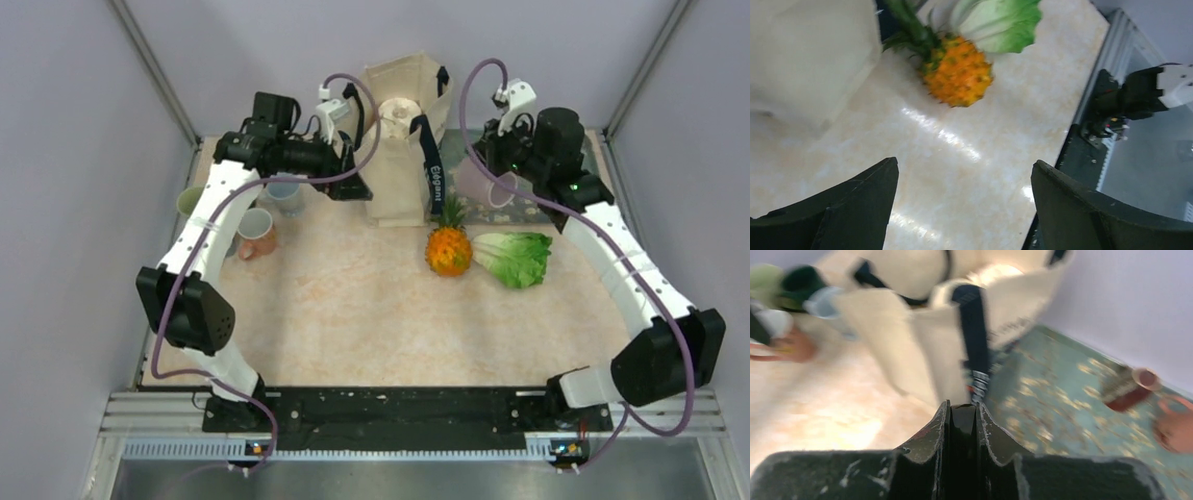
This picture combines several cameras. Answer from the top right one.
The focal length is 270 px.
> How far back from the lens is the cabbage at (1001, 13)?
~43.0 centimeters.
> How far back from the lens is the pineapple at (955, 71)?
~36.4 centimeters.
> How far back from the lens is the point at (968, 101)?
~38.9 centimeters.
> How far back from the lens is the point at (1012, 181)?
~49.2 centimeters.
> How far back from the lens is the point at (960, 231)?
~42.8 centimeters.
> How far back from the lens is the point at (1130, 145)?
~67.4 centimeters.
